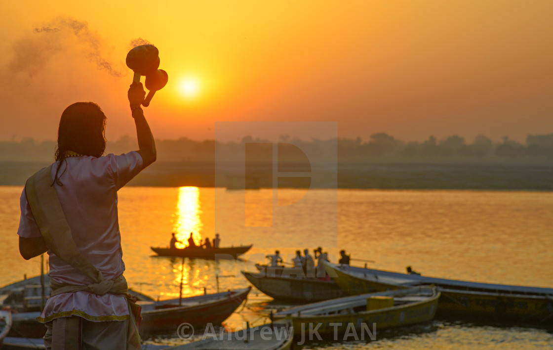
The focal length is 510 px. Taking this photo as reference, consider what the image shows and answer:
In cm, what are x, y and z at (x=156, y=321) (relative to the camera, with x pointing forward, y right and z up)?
(2683, -625, -764)

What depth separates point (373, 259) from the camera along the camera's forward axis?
60.6 m

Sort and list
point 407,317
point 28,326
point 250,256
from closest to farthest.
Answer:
point 28,326
point 407,317
point 250,256

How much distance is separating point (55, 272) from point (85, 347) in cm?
55

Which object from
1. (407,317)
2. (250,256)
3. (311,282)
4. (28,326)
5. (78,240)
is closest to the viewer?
(78,240)

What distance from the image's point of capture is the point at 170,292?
143 ft

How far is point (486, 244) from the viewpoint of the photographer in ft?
259

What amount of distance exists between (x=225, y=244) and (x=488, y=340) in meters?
52.1

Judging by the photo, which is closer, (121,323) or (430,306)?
(121,323)

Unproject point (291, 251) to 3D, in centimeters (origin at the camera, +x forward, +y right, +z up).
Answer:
(6669, 189, -989)

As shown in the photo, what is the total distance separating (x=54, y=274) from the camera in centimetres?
343

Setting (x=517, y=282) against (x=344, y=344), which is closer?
(x=344, y=344)

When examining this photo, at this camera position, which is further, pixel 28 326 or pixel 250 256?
pixel 250 256

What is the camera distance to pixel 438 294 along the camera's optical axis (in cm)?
2959

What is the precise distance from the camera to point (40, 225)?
337 centimetres

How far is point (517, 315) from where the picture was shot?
31.0 metres

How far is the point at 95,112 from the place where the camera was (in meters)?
3.66

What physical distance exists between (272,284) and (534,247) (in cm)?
5619

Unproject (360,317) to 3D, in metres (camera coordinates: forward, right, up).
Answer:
(25.30, 4.14, -6.98)

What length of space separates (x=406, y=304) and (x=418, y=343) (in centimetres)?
219

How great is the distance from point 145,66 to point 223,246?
72.5 metres

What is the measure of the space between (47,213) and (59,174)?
26 centimetres

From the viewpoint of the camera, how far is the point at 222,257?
6062 cm
